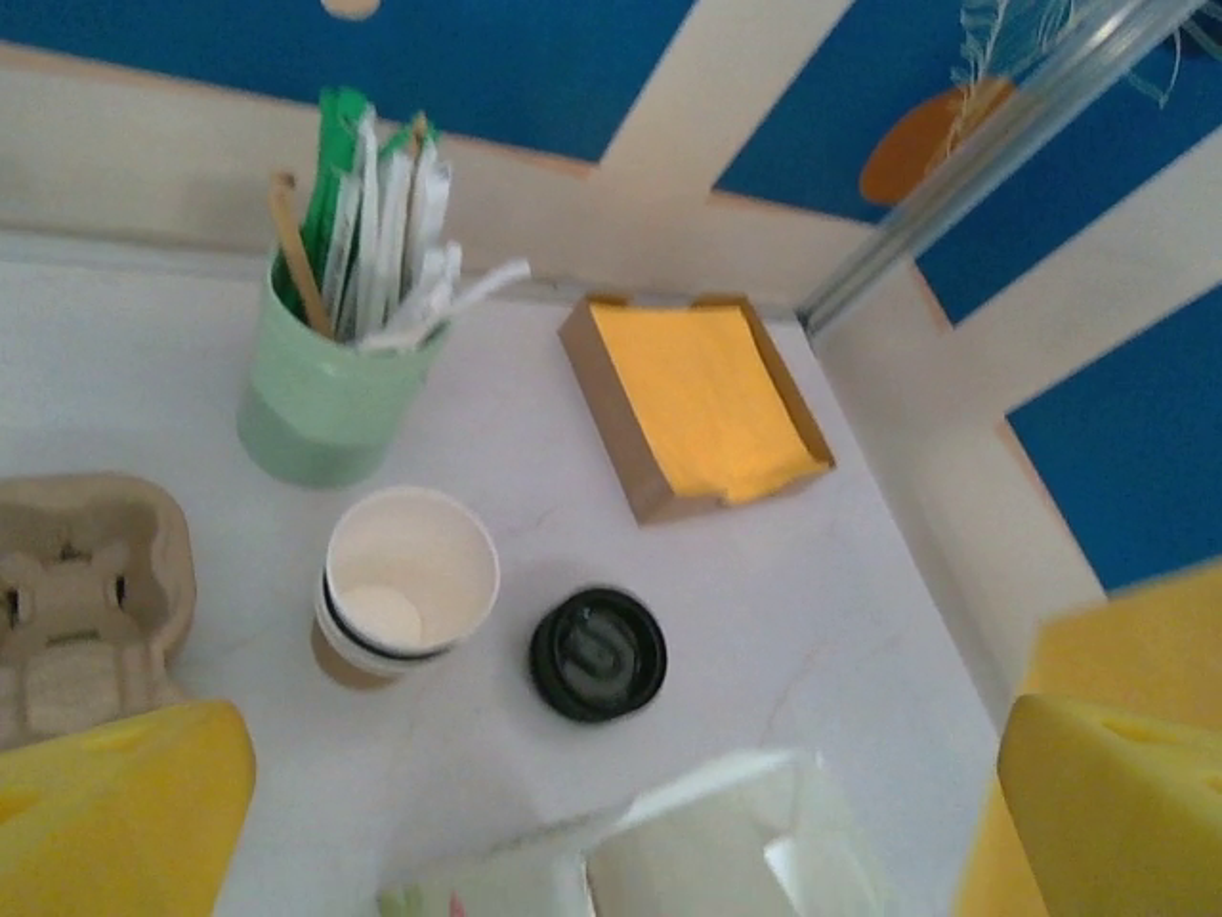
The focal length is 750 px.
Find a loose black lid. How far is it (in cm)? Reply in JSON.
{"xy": [598, 654], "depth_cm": 52.0}
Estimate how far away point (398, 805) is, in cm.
44.2
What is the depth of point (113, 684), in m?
0.34
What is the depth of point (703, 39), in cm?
56.1
